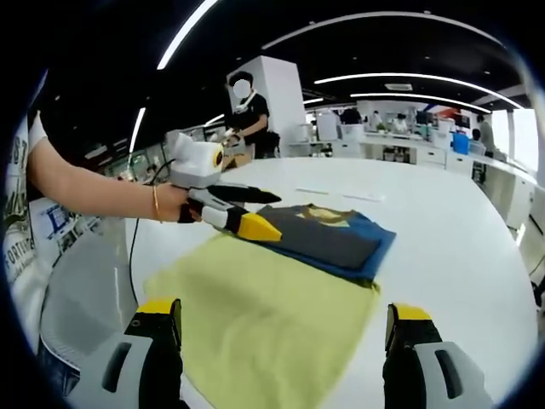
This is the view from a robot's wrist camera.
- less depth (the yellow template at pixel (x=255, y=327) vs point (x=295, y=164)): the yellow template at pixel (x=255, y=327)
- measured distance point (x=181, y=163) to the garment at pixel (x=329, y=233): 11.3 inches
- camera-to-point (x=386, y=156) distance: 154.9 inches
- the yellow template at pixel (x=255, y=327) → point (x=386, y=156) length: 196.1 inches
- camera depth of the garment at pixel (x=329, y=233): 13.7 inches
- lens-to-point (x=261, y=360) distance: 6.1 inches
- spatial distance point (x=392, y=110) to point (x=295, y=164): 240.4 inches
- farther one between point (x=392, y=110) and point (x=181, y=163): point (x=392, y=110)
